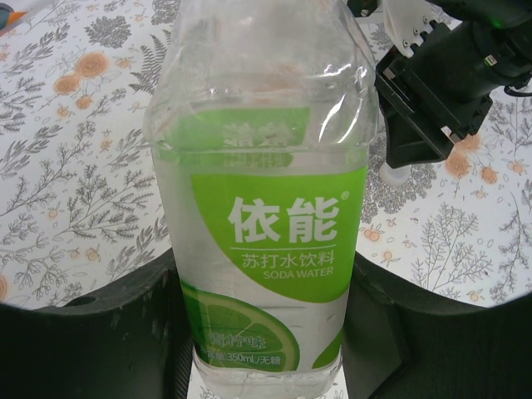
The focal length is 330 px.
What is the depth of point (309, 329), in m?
0.094
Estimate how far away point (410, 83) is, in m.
0.258
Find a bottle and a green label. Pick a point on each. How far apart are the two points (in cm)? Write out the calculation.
Bottle: at (263, 112), depth ≈ 6.8 cm
Green label: at (287, 229), depth ≈ 7.6 cm
Offset in the image plane ≈ 2.5 cm
Depth offset = 7.6 - 6.8 = 0.8 cm
Total distance = √(offset in the image plane² + depth offset²) = √(2.5² + 0.8²) = 2.6 cm
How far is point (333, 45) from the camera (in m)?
0.074
